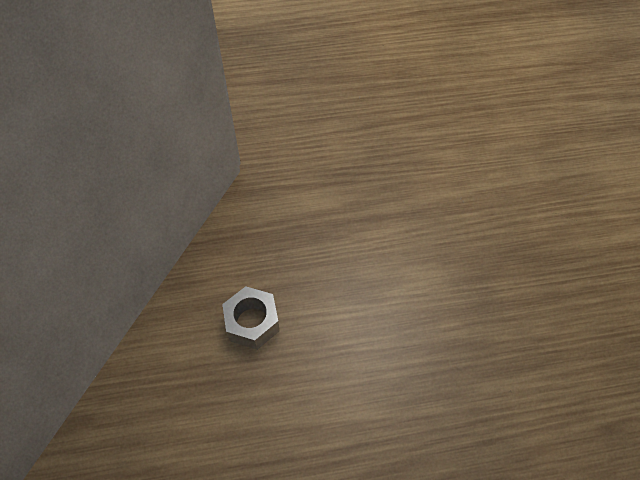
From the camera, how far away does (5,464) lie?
0.850ft

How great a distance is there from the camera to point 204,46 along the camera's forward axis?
286mm

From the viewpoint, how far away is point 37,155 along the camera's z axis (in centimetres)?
20.4

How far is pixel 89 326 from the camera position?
0.928 feet

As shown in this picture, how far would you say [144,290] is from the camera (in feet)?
1.067

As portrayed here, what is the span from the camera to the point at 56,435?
29.1 centimetres

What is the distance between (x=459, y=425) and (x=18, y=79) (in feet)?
0.910

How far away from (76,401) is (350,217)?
0.700 feet

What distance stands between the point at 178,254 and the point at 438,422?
0.200 m

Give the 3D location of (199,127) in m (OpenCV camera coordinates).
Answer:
(-0.074, -0.069, 0.313)

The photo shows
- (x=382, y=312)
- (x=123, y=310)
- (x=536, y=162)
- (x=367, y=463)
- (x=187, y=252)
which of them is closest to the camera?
(x=367, y=463)

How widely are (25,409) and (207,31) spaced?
222 mm

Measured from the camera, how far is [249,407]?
0.986ft

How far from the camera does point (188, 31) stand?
0.876 ft

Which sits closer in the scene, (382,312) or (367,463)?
(367,463)

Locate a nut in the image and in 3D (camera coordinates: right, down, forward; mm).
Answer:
(247, 303), at (-47, 41, 326)

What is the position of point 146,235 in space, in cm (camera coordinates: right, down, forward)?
(-10.4, -0.3, 30.3)

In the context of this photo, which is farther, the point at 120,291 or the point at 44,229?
the point at 120,291
